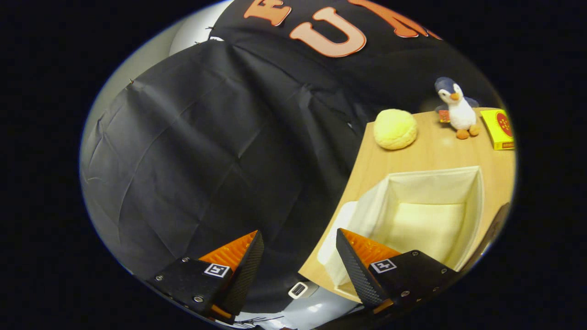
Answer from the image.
The round yellow plush ball near x=394, y=128 is how far from the camera (meters)?
0.434 meters.
Report the depth value at the spot at pixel x=237, y=73. Report lengths in meters.
0.636 meters.
I'm trying to figure out if the spot at pixel x=230, y=232 or the spot at pixel x=170, y=149 is closer to the camera. Which?
The spot at pixel x=170, y=149.
Can you tell how far the spot at pixel x=213, y=246 is from the camera (meters)?
0.614 meters.
What's the distance from my viewpoint to the spot at pixel x=327, y=111 (meters)?
0.857 meters.
Please report the distance between the lens and the spot at pixel x=324, y=145. Report lengths in meters.
0.946 meters.
Depth to the spot at pixel x=368, y=101, please. Report lengths in meters.
0.759 meters.
